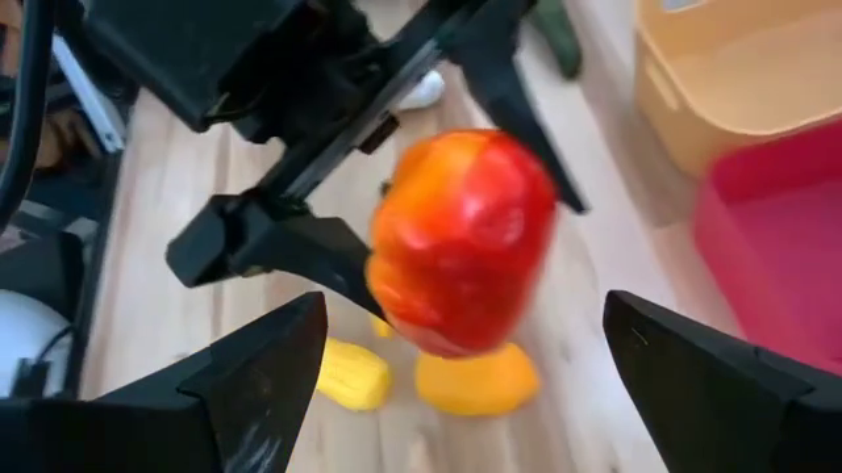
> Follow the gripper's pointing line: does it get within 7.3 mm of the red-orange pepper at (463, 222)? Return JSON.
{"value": false}
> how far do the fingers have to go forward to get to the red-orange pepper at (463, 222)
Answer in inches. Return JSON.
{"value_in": 0.7}
